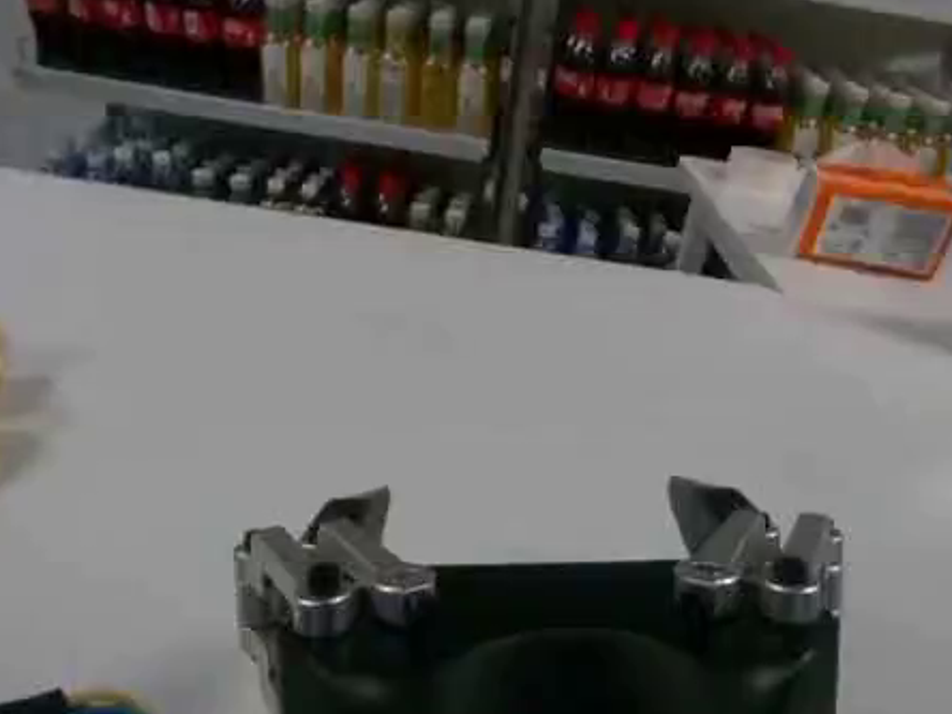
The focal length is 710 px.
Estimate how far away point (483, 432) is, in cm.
37.8
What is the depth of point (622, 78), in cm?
128.1
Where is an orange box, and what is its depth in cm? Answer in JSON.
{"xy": [878, 217], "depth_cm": 71.1}
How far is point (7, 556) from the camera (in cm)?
26.0
